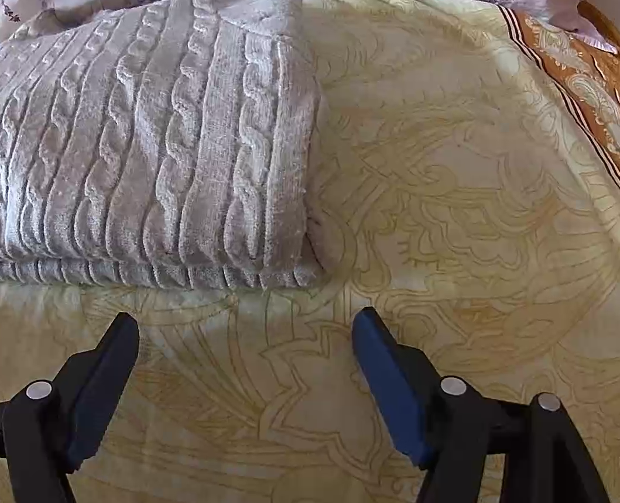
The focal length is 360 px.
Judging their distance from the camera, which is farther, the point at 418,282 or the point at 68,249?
the point at 418,282

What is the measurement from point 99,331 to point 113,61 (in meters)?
0.119

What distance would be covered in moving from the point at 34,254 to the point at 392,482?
6.11 inches

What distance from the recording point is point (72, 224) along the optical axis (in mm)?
105

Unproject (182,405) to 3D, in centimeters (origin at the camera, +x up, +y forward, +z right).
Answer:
(-5.5, 11.2, -4.2)

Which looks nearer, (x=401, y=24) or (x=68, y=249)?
(x=68, y=249)

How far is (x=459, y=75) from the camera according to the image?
8.33 inches

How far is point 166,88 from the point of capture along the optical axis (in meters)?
0.122

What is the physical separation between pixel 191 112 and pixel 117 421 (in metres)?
0.116

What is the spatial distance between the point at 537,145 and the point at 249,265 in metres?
0.185

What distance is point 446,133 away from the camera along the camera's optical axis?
181 mm

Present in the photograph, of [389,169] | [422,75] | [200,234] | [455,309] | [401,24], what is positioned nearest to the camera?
[200,234]

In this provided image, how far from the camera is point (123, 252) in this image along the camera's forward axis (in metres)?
0.107

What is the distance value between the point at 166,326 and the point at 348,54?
200 mm

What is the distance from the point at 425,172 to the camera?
0.167 meters

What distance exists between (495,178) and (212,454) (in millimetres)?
175

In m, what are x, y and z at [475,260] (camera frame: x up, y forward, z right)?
(-0.005, 0.145, 0.072)

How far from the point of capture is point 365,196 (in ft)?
0.519

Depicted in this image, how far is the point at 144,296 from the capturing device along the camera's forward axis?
0.432 ft

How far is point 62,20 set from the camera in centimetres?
21.8

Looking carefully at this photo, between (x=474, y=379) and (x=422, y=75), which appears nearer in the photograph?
(x=474, y=379)

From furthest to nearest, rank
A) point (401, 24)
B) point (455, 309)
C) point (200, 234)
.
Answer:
point (401, 24)
point (455, 309)
point (200, 234)

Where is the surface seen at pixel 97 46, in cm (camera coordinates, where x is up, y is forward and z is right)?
(10.3, 13.7, -10.3)
